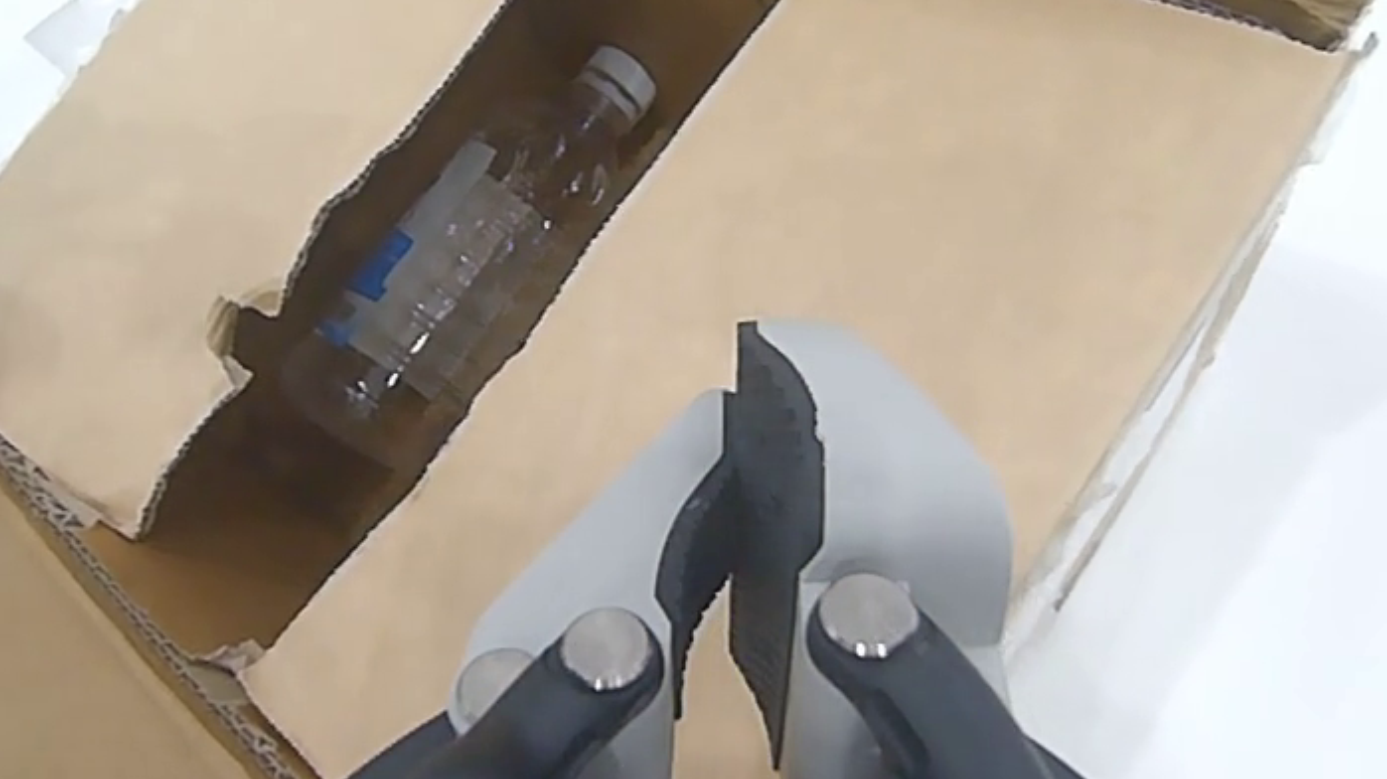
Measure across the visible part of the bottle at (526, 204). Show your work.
Real size ≈ 18.3 cm
Opposite edges: (332, 434), (642, 67)
Apparent size = sqrt((642 - 332)^2 + (434 - 67)^2) = 480 px
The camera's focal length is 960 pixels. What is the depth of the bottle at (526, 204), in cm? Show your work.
Depth = focal length * real size / apparent size = 960 * 18.3 / 480 = 36.6 cm
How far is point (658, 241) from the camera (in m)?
0.22
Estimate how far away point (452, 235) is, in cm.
34.4
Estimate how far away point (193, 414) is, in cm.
24.1
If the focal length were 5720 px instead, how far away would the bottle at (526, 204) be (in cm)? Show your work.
Depth = focal length * real size / apparent size = 5720 * 18.3 / 480 = 218.1 cm
